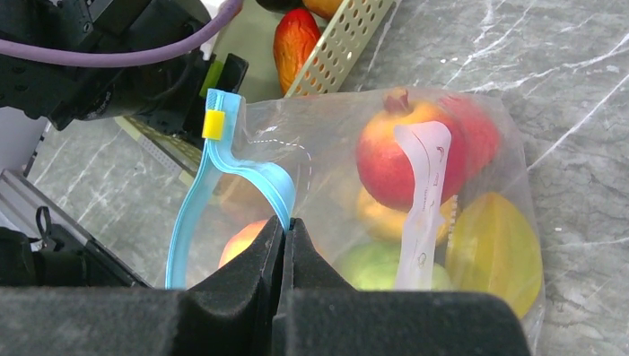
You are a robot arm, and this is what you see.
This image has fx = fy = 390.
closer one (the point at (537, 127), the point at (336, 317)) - The point at (336, 317).
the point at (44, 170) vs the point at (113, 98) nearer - The point at (113, 98).
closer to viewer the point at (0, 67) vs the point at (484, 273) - The point at (0, 67).
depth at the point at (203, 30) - 9.7 inches.
